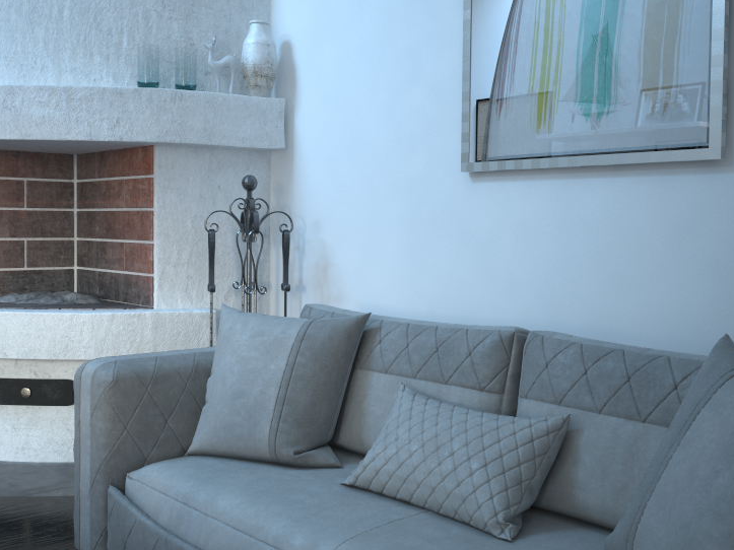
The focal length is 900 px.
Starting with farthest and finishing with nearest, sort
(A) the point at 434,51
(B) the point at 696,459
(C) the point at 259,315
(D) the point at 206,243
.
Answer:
(D) the point at 206,243
(A) the point at 434,51
(C) the point at 259,315
(B) the point at 696,459

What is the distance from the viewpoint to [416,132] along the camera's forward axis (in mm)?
3452

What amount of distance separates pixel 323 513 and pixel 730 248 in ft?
4.42

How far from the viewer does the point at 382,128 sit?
3595 mm

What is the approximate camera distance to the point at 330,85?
3.83 m

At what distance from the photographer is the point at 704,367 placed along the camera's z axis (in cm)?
183

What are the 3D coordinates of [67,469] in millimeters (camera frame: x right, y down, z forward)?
(-1258, 816, 3759)

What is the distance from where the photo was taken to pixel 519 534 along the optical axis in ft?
6.70

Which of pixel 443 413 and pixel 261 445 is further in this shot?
pixel 261 445

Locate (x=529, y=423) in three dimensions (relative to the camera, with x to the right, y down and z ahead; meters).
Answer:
(0.38, 0.35, 2.14)

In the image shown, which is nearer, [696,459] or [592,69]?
[696,459]

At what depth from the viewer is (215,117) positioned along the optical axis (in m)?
3.84

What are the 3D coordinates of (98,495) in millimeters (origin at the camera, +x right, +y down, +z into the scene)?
(-802, 660, 2681)

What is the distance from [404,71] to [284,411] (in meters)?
1.54

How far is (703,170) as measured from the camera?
2600 mm

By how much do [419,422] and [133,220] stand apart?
217cm

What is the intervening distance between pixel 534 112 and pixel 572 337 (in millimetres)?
989

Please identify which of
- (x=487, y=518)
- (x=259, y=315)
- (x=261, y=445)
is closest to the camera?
(x=487, y=518)

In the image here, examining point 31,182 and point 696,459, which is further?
point 31,182

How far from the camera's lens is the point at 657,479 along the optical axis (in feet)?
5.67

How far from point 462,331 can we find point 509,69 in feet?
3.45

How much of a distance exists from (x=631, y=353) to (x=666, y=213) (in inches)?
28.5

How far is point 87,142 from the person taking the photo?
3767 mm
